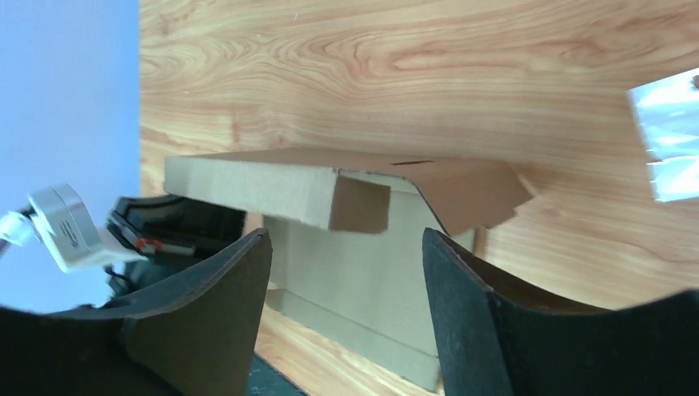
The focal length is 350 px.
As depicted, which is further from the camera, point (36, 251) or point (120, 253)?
point (36, 251)

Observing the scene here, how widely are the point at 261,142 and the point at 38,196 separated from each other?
223 mm

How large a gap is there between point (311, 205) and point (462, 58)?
0.17 metres

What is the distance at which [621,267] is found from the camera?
206 mm

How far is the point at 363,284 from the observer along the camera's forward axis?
1.094 feet

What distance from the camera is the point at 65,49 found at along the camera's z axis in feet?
1.96

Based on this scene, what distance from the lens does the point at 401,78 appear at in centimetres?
29.0

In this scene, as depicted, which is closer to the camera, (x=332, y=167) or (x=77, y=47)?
(x=332, y=167)

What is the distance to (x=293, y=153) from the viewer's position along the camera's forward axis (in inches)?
11.78

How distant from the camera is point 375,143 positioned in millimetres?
313

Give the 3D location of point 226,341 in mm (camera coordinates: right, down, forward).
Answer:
(-33, 40, 96)

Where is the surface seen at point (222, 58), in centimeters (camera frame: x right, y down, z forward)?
(-16.0, -17.9, 45.9)

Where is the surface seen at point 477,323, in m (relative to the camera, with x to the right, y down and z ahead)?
(0.031, 0.030, 0.083)

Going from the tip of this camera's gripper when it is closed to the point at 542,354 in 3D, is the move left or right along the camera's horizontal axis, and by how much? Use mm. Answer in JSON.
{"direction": "right", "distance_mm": 37}

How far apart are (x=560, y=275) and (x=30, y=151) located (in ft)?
2.53

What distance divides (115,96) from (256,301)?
2.311 ft

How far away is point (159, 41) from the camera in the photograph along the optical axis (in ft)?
1.89

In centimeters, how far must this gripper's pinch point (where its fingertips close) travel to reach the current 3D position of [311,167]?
4.6

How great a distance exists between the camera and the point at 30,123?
581 mm

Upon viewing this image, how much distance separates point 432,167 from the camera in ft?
0.64

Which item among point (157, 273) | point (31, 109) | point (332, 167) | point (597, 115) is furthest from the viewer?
point (31, 109)

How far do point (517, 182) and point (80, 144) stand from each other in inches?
28.48

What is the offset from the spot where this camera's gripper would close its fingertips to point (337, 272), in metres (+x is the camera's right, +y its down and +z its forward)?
(-0.002, 0.059, 0.205)

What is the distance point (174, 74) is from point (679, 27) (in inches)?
22.97

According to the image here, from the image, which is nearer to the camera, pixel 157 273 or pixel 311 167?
pixel 311 167

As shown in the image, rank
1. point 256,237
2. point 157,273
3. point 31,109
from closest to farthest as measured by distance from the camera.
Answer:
point 256,237 → point 157,273 → point 31,109

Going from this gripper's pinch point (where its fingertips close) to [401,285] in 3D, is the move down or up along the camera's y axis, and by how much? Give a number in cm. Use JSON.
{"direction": "down", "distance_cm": 6.0}
